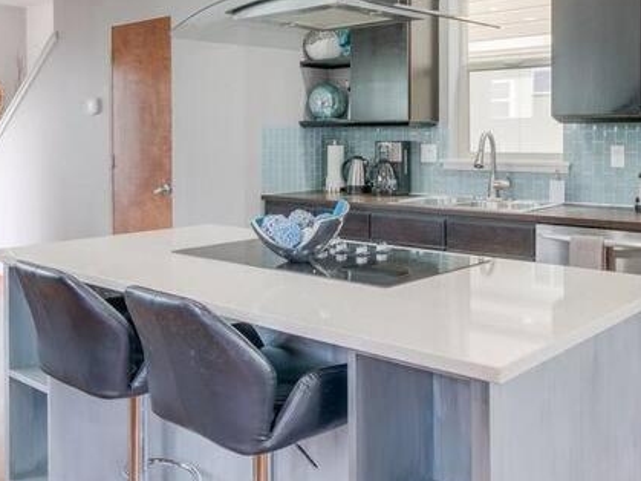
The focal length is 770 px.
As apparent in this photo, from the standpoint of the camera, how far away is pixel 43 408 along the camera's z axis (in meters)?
2.95

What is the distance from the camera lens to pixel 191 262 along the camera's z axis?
8.14 feet

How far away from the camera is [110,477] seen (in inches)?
111

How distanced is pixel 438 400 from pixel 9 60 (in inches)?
299

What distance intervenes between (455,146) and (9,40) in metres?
5.67

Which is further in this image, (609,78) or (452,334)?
(609,78)

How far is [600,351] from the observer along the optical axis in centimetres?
184

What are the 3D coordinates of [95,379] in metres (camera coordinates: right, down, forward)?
(-0.59, 0.36, 2.08)

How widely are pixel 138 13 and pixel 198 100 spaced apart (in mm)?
909

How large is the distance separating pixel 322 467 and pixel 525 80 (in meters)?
3.02

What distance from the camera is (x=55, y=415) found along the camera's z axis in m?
2.61

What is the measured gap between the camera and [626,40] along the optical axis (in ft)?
12.2

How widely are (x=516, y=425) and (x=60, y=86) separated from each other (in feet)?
17.7

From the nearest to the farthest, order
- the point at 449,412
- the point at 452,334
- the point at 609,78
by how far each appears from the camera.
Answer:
the point at 452,334
the point at 449,412
the point at 609,78

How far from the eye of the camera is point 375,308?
1.83 metres

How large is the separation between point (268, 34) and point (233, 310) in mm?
1274

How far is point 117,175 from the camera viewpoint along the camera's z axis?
554 centimetres

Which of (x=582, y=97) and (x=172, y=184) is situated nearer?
(x=582, y=97)

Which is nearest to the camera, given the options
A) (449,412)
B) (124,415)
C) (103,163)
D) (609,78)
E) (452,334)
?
(452,334)

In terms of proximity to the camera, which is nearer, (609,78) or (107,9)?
(609,78)

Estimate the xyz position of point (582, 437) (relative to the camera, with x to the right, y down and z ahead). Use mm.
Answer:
(577, 426, 1784)

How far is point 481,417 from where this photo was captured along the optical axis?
4.91 feet

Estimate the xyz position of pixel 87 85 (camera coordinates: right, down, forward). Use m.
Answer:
(-1.79, -1.20, 5.79)
